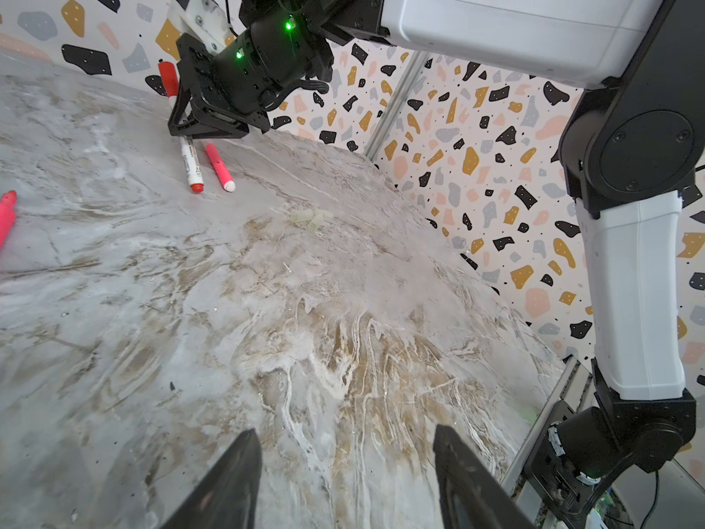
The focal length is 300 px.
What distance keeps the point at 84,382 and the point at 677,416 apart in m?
0.502

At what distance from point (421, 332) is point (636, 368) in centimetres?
22.0

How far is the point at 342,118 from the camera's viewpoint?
82.2 centimetres

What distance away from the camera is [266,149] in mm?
584

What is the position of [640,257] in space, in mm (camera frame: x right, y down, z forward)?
(237, -5, 247)

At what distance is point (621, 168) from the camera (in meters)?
0.219

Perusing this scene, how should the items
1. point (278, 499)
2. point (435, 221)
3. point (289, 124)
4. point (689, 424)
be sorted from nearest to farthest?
point (278, 499), point (689, 424), point (289, 124), point (435, 221)

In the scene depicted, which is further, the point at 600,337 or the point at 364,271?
the point at 364,271

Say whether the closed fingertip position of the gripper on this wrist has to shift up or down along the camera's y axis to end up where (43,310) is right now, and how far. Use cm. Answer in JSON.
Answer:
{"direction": "up", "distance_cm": 2.5}

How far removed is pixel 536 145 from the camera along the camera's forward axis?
665 millimetres

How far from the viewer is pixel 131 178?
34.4 cm

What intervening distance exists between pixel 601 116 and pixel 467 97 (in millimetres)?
584

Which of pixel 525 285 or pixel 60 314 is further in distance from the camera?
pixel 525 285

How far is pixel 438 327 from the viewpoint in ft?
1.469

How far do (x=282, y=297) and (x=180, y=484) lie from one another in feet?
0.590

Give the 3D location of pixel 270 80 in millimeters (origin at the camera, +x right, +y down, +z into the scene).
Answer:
(-81, -168, 300)

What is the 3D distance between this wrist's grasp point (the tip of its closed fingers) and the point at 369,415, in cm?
20.7

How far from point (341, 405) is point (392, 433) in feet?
0.185

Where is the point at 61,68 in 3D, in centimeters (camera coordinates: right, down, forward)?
(-40.9, -25.8, 43.0)

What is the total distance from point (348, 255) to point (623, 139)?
0.326 m

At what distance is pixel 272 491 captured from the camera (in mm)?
200

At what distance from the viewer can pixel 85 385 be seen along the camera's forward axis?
19.0 centimetres

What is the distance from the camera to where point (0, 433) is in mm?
157

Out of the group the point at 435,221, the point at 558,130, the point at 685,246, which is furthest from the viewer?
the point at 435,221

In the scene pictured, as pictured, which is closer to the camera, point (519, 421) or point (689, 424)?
point (689, 424)

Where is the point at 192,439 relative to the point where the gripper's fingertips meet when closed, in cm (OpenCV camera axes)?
(-10.8, 5.7, 10.6)

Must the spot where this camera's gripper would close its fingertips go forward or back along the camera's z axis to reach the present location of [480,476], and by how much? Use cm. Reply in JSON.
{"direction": "back", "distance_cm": 2.3}
